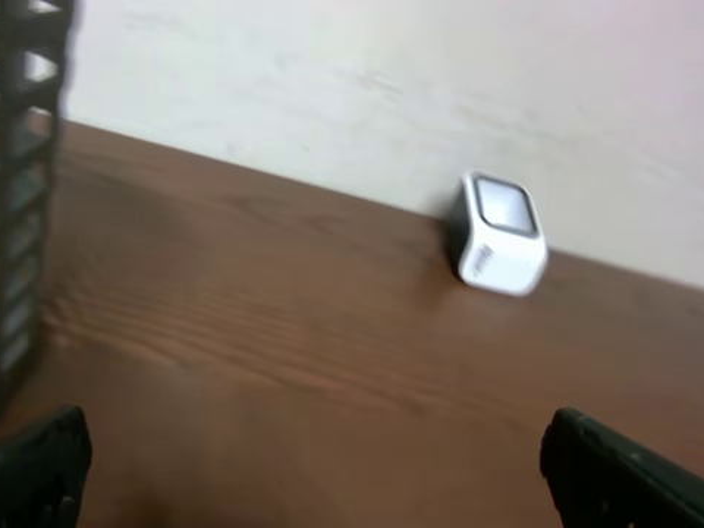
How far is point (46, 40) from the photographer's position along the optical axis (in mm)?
155

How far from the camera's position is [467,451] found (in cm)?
32.9

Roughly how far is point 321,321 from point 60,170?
30.1cm

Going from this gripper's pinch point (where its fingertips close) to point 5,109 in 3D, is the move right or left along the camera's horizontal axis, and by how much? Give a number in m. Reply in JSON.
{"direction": "left", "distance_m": 0.103}

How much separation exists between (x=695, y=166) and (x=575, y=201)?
149mm

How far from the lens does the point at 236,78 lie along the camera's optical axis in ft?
1.747

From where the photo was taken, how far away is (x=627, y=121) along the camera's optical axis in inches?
23.55

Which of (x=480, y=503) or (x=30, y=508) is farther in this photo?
(x=480, y=503)

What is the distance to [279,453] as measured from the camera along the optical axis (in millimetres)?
277

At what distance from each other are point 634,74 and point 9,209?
635 mm

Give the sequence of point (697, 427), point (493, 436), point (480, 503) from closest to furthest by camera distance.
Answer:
point (480, 503), point (493, 436), point (697, 427)

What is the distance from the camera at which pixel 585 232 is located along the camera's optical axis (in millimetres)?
679

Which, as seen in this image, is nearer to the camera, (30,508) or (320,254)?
(30,508)

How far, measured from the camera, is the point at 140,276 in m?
0.361

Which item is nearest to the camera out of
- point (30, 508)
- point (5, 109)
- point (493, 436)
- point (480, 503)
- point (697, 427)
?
point (30, 508)

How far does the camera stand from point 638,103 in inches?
23.12

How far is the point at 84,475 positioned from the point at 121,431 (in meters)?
0.184

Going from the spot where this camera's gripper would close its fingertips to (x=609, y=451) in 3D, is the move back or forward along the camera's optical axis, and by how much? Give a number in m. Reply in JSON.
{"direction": "back", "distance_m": 0.018}

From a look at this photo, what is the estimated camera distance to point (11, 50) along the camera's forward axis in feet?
0.450

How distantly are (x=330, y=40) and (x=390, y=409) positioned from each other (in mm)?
397

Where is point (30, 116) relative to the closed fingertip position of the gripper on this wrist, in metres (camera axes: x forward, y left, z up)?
(0.065, 0.106, 0.087)

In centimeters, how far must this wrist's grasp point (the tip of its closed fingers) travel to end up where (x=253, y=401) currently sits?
22.0

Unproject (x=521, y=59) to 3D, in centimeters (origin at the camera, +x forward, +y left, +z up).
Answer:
(55.0, -18.9, 23.0)

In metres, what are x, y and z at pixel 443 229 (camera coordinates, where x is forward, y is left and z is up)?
(0.620, -0.115, 0.044)

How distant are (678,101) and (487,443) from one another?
0.497 metres

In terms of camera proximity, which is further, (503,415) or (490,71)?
(490,71)

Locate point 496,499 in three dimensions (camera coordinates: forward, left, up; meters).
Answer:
(0.304, -0.090, -0.147)
